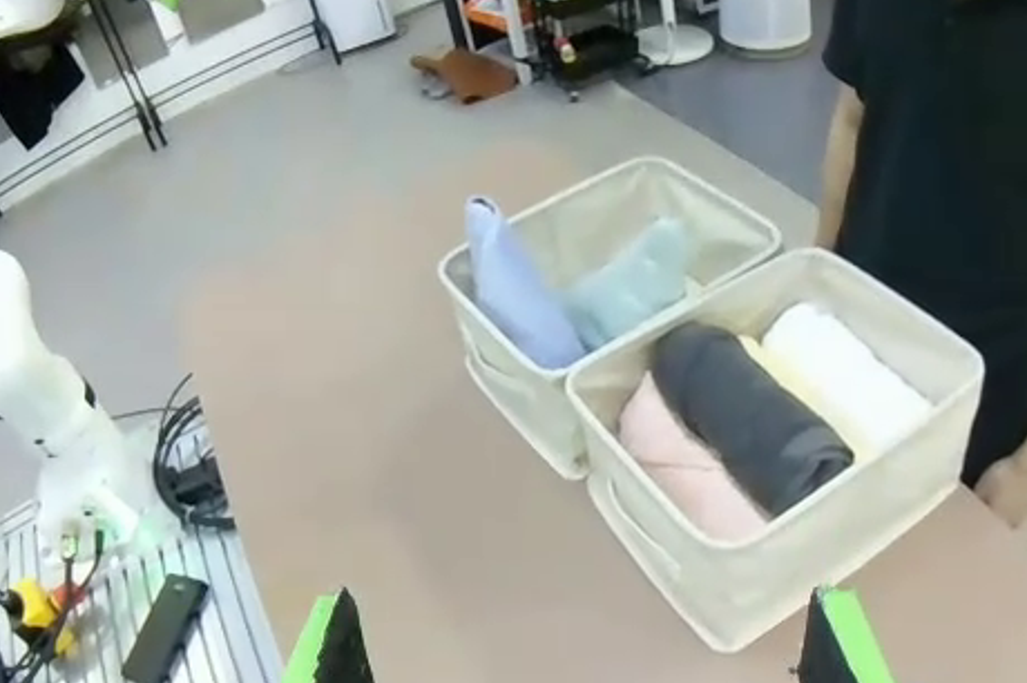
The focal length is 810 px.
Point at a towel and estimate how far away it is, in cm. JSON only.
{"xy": [769, 438], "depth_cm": 58.0}
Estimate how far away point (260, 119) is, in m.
3.56
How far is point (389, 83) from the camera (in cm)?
354.3
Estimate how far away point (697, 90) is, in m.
3.02
